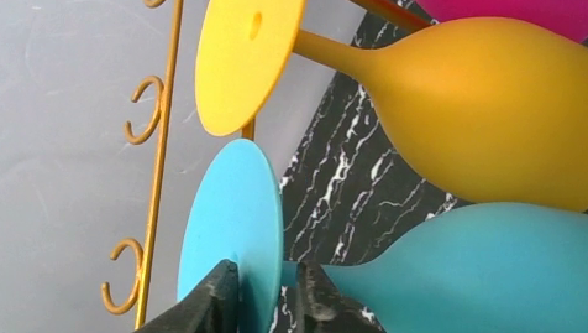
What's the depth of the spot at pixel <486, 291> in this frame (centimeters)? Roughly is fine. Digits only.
17
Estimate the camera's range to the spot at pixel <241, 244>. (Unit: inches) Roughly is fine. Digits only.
6
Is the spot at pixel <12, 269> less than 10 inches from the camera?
no
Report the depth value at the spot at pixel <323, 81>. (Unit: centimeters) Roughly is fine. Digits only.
71
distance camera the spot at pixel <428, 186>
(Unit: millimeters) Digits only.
537
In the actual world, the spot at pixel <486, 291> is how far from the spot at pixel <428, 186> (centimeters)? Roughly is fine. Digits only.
37
